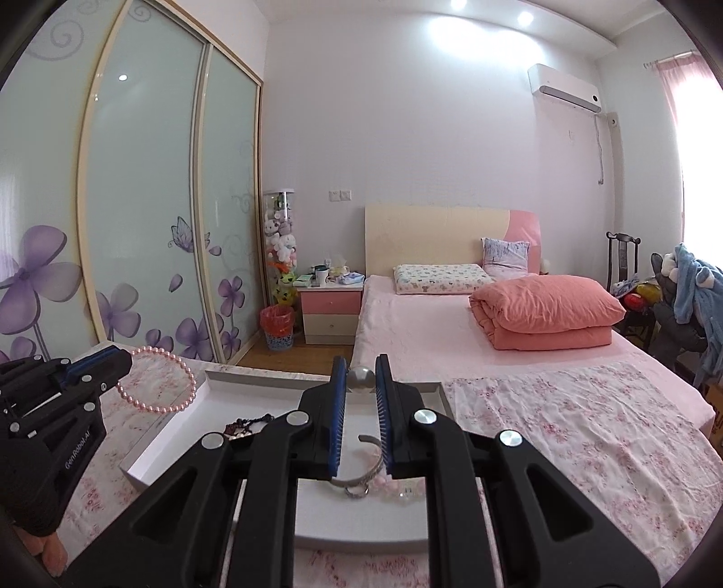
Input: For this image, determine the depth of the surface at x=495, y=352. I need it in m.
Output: That's 1.027m.
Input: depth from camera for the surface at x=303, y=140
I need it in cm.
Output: 200.5cm or so.
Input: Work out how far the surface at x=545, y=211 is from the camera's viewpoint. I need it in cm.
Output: The camera is 198.8cm from the surface at x=545, y=211.
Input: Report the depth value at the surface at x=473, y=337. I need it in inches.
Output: Close to 45.8in.
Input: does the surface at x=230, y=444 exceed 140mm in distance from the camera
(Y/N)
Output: N
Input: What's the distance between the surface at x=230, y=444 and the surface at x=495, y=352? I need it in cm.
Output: The distance is about 114.4cm.
